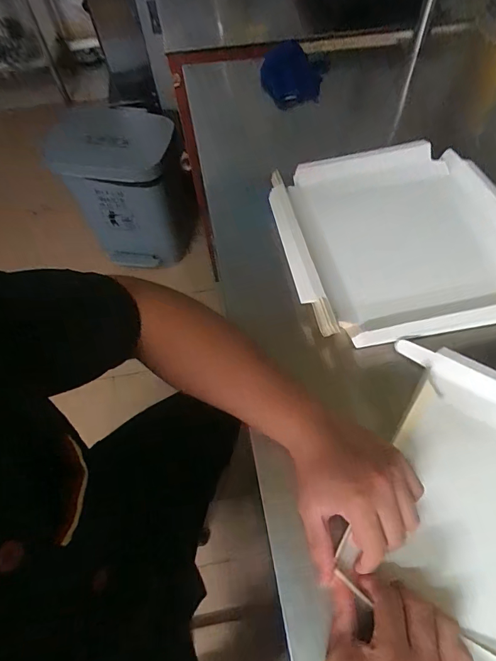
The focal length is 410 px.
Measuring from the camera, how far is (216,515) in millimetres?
1089

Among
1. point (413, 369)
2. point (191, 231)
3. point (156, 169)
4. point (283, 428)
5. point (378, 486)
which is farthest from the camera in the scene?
point (191, 231)

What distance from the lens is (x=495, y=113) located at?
82.9 cm

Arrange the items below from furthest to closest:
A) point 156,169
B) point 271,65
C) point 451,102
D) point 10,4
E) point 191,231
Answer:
1. point 10,4
2. point 191,231
3. point 156,169
4. point 451,102
5. point 271,65

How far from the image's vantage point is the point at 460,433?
0.422 metres

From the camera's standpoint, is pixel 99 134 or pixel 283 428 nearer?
pixel 283 428

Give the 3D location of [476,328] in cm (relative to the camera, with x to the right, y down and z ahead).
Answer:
(29.4, -0.3, 50.8)

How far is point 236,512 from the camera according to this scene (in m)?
1.085

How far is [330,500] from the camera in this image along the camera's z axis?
0.357 m

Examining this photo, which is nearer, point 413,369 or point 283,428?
point 283,428

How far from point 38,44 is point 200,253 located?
1.538 metres

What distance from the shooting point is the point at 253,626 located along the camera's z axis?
961 millimetres

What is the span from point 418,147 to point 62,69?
2222 mm

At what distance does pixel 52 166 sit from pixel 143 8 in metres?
0.566

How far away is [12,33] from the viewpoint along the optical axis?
2.046 metres

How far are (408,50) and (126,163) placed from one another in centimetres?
83.0

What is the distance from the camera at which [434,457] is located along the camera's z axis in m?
0.418

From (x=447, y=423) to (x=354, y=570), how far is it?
0.180m

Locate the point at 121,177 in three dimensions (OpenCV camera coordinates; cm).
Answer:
(-37.9, -46.2, 125.1)

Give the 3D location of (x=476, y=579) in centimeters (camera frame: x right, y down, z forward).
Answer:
(20.9, 22.8, 35.8)

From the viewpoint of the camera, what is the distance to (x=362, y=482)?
0.341 meters

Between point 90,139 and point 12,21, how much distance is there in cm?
131.6

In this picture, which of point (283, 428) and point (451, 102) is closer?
point (283, 428)
